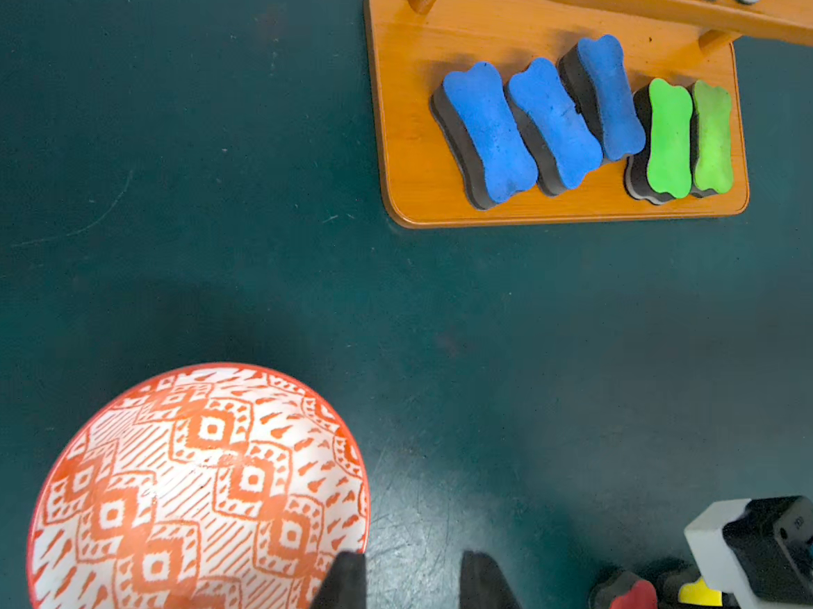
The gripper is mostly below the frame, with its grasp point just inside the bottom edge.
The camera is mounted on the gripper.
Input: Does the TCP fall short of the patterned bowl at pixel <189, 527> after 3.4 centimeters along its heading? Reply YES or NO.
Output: YES
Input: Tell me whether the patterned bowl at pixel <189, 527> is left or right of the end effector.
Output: left
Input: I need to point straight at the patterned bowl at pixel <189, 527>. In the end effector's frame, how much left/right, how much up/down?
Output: left by 10.0 centimeters / down by 8.3 centimeters
